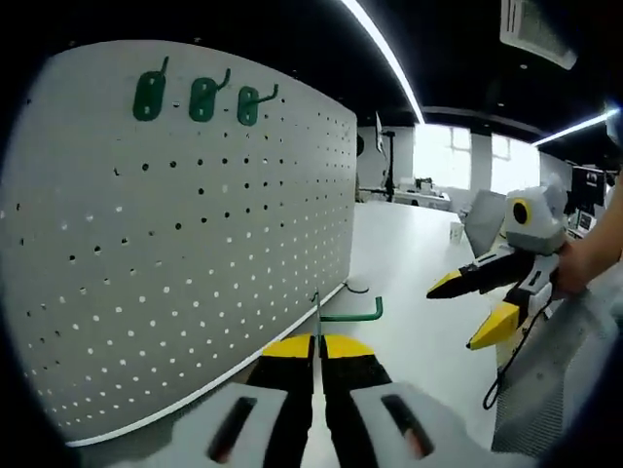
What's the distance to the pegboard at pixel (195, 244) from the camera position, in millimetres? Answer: I'd say 163mm.
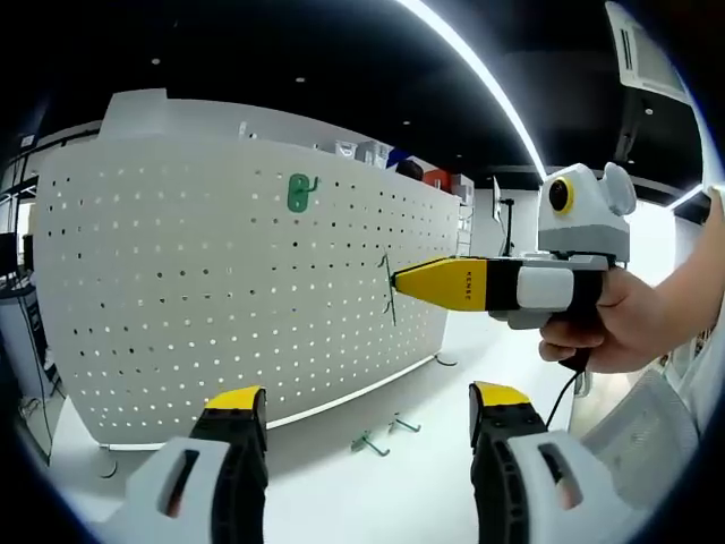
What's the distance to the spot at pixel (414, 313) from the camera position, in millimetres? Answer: I'd say 444mm.
